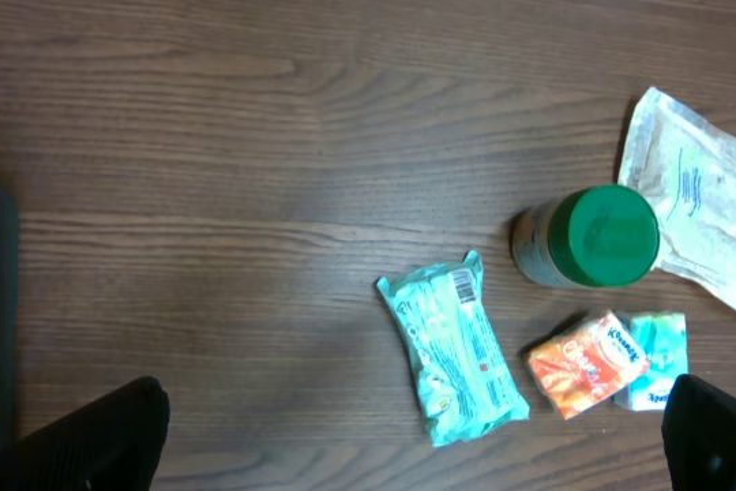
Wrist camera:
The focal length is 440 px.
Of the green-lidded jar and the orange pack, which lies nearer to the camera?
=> The green-lidded jar
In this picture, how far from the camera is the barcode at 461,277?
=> 32.2 centimeters
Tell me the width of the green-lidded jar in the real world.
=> 5.9 centimeters
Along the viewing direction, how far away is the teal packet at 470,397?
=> 31.1 centimeters
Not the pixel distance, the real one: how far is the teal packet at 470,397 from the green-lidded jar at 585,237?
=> 13.4 centimeters
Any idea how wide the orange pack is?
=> 5.3 centimeters
